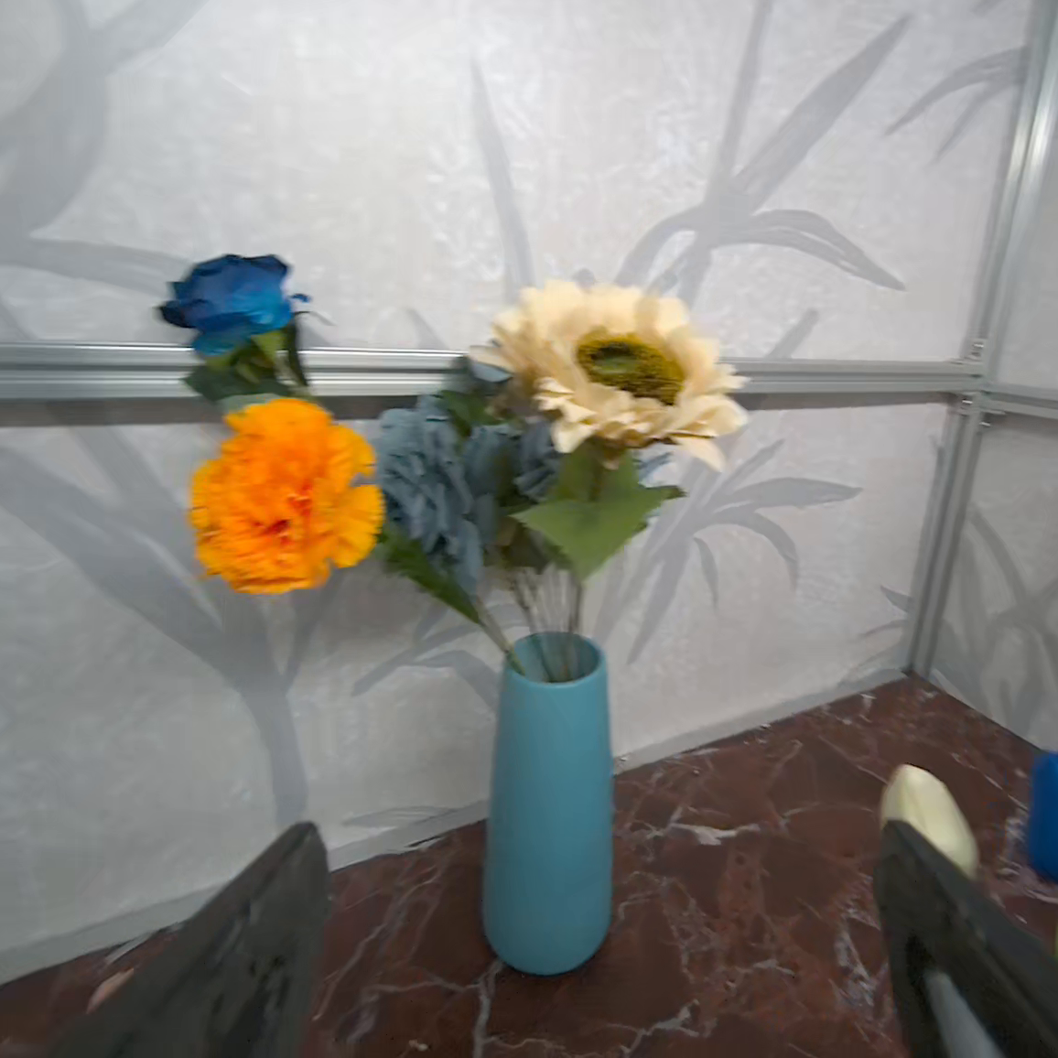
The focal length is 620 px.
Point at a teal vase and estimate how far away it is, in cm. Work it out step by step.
Pixel: (550, 823)
Endpoints: (490, 803), (611, 804)
Size in the image = sqrt((611 - 490)**2 + (804 - 803)**2) = 121 px
Actual size ~ 8.3 cm
Distance = focal length * actual size / size in the image = 620 * 8.3 / 121 = 42.5 cm
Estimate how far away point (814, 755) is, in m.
0.69
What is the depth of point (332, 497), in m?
0.24
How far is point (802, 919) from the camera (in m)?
0.50
